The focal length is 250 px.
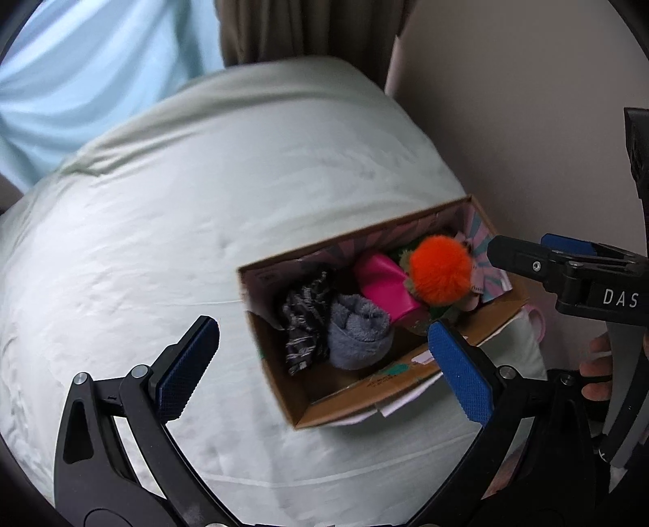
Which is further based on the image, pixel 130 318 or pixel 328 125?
pixel 328 125

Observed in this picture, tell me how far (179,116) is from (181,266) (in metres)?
0.365

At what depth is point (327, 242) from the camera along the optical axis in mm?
265

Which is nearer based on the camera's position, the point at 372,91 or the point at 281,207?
the point at 281,207

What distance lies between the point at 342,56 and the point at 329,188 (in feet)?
1.839

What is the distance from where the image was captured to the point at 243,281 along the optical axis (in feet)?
0.793

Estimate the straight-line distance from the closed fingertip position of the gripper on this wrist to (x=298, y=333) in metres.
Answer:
0.137

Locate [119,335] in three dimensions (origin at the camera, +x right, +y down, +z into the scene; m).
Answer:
(-0.324, 0.129, 0.280)

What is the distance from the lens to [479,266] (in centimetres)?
28.7

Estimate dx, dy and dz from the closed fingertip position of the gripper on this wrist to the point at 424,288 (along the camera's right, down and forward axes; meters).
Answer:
(0.098, -0.003, 0.097)

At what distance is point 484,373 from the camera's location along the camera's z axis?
2.70 inches

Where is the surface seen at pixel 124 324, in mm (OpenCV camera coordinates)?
(-315, 110, 289)

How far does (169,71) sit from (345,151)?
0.712 meters

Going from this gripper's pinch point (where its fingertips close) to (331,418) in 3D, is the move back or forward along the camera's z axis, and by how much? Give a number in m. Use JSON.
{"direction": "forward", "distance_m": 0.058}

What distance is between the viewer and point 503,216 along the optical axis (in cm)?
47.6

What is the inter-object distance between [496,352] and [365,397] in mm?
255

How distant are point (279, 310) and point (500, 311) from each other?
27.5cm

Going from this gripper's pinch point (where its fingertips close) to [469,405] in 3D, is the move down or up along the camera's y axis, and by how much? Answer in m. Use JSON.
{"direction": "down", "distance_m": 0.022}

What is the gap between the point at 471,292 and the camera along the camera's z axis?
11.13 inches

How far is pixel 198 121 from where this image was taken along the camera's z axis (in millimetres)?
448

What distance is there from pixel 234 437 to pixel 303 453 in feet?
0.303

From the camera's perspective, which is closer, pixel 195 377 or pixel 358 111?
pixel 195 377

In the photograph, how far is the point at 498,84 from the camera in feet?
1.121

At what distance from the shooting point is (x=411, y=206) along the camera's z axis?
1.329 ft

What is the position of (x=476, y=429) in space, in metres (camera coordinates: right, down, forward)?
(0.236, 0.271, 0.258)

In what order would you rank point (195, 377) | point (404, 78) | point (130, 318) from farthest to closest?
point (404, 78) → point (130, 318) → point (195, 377)

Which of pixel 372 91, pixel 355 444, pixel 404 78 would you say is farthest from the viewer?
pixel 404 78
